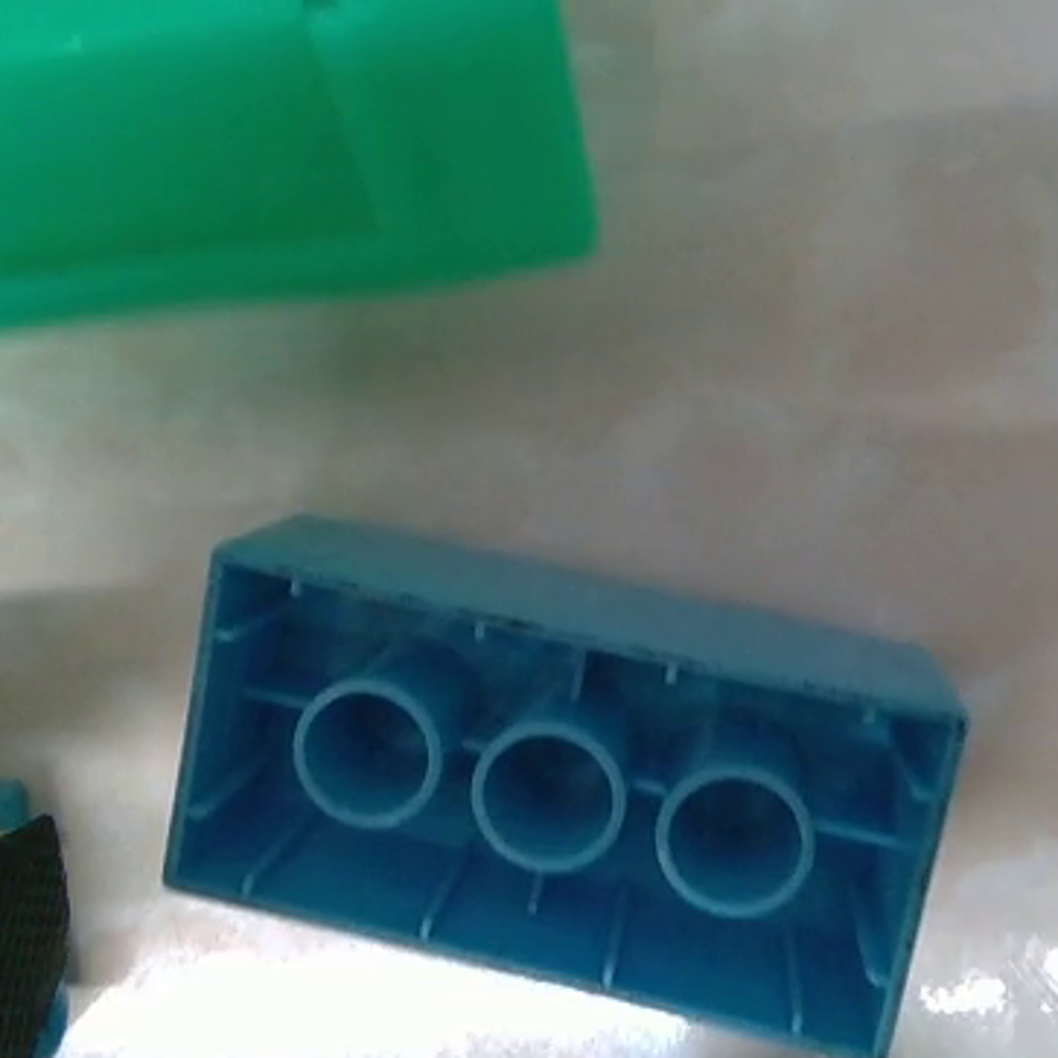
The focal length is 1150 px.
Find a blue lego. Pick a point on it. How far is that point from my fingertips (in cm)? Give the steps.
Where the fingertips would meet: at (590, 888), depth ≈ 9.3 cm
Blue lego: at (657, 800), depth ≈ 10.5 cm
Forward = object depth − fingertip depth = 10.5 − 9.3 = 1.2 cm
Right of the fingertips ≈ 0.6 cm
Down from the fingertips ≈ -0.4 cm
Straight-line distance = √(forward² + right² + down²) = √(1.2² + 0.6² + (-0.4)²) = 1.4 cm
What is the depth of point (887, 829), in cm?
9.9
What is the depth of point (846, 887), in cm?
10.6
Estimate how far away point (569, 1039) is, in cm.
12.2
